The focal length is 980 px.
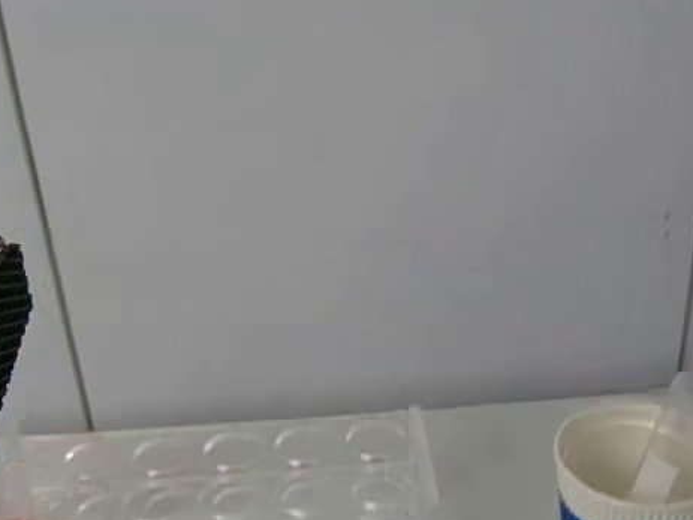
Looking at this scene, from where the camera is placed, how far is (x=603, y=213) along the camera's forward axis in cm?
60.2

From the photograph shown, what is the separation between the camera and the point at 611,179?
23.31 inches

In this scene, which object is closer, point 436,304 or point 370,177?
point 370,177

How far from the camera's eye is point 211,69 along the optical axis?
0.543 meters

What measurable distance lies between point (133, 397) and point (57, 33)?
23.9cm

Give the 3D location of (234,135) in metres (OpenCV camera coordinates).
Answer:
(-0.065, -0.071, 0.561)

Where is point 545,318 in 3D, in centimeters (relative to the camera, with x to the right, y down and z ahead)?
(12.8, 3.8, 63.3)

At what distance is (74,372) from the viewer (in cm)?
62.5

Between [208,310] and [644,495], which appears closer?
[644,495]

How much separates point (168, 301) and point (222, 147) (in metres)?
0.108

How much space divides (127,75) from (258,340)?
186mm

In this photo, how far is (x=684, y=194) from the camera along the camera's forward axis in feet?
1.976

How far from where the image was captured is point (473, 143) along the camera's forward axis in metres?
0.575

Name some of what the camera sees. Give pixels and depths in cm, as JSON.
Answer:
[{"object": "empty tube", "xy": [672, 444], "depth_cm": 45.9}]

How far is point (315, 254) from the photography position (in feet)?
1.965

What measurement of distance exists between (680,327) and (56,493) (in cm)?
41.0

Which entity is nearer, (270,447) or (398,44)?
(398,44)

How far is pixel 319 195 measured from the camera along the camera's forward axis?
0.582 meters
